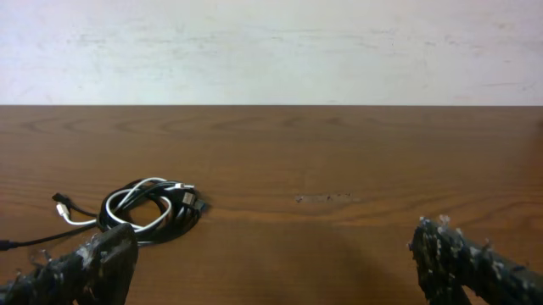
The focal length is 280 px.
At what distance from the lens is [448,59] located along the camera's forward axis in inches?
20.92

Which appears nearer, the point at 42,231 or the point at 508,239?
the point at 508,239

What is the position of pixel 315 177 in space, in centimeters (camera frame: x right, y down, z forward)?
(6.5, 3.7, 38.7)

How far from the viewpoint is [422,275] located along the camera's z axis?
0.296 ft

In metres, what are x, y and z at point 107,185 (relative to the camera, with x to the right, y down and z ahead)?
(-0.225, 0.047, 0.381)

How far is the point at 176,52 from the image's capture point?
0.546 meters

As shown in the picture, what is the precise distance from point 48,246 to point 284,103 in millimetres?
447

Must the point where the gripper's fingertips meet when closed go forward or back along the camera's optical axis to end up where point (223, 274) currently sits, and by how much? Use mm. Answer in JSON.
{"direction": "forward", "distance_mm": 168}

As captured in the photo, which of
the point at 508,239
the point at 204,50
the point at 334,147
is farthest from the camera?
the point at 204,50

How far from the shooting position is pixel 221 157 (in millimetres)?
435

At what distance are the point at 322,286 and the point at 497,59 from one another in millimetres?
569

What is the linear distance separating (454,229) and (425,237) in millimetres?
273

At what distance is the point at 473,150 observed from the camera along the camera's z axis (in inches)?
17.22

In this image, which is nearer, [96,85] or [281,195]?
[281,195]

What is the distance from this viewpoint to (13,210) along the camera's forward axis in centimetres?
34.2

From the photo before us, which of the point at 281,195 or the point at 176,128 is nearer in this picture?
the point at 281,195

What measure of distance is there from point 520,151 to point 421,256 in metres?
0.493

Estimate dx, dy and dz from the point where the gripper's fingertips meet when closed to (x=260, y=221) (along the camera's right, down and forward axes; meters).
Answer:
(-0.010, 0.047, 0.225)

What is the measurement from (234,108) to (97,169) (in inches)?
11.08

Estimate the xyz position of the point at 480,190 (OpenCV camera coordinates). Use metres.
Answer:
(0.279, 0.051, 0.359)

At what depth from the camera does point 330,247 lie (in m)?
0.287

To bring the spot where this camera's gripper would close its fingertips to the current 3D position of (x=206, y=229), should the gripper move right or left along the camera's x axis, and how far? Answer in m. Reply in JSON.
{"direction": "left", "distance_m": 0.070}

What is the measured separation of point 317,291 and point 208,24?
0.481 m

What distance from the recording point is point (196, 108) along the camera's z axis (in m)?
0.597

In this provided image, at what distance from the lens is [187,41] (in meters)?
0.534

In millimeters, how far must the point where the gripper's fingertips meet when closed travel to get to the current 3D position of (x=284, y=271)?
189

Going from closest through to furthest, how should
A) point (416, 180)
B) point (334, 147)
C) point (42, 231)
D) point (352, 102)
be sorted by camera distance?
point (42, 231) → point (416, 180) → point (334, 147) → point (352, 102)
